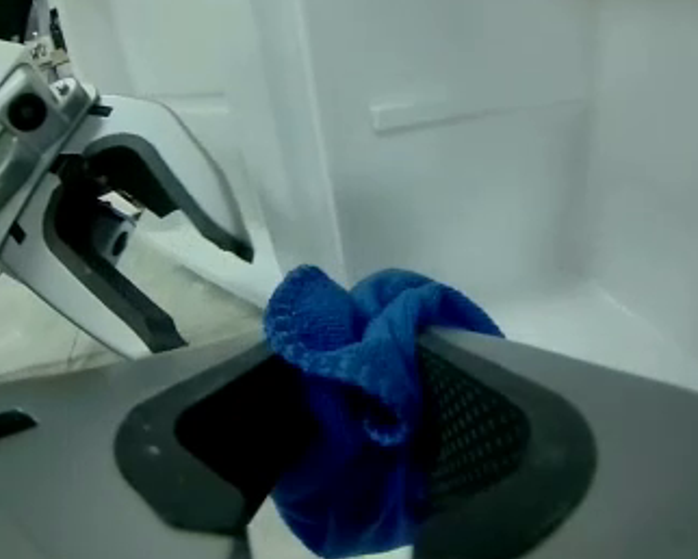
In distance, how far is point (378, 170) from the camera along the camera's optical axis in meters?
0.149

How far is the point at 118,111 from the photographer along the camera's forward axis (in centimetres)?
12.2

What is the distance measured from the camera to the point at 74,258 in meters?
0.122

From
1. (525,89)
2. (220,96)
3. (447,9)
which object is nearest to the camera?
(447,9)

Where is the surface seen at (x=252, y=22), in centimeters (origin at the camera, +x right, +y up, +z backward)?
(-4.4, 10.8, -10.8)

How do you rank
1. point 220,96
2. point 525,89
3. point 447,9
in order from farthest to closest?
point 220,96, point 525,89, point 447,9

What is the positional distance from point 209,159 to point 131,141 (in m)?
0.038

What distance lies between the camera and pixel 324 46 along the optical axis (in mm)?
107

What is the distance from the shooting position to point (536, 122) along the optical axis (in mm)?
150

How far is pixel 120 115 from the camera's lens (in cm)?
12.2

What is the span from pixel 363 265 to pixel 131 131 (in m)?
0.139

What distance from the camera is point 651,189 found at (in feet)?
0.464

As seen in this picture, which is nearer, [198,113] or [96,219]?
[96,219]

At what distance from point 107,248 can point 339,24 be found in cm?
16.5

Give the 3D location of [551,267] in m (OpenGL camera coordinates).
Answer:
(0.144, 0.002, -0.218)

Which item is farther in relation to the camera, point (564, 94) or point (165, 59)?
point (165, 59)

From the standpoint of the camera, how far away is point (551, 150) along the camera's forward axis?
0.164 metres

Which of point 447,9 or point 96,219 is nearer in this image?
point 447,9

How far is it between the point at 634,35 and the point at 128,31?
15.08 inches

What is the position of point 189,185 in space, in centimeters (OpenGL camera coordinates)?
(-6.8, 3.6, -12.6)

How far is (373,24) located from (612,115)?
0.494ft

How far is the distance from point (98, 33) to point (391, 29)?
30.9cm

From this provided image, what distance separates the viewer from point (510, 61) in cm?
12.5
